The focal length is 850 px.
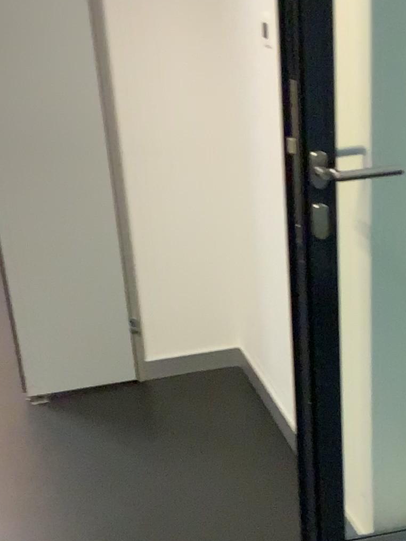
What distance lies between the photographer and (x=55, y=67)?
293 centimetres

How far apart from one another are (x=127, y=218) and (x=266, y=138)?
0.78 metres

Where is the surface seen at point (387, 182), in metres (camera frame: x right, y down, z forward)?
(0.39, -0.18, 1.77)

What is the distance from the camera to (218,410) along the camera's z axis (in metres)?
2.96

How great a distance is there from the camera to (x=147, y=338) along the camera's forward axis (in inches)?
131

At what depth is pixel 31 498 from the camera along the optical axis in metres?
2.54

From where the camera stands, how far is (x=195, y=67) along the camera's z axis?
3.02 m

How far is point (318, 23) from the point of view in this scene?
1537mm

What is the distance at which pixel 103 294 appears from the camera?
3.22 m

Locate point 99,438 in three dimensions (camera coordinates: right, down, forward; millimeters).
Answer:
(-354, 572, 2863)

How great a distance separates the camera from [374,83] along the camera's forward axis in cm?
170

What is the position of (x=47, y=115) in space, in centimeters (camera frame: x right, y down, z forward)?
(-53, -53, 297)

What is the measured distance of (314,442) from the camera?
6.04ft
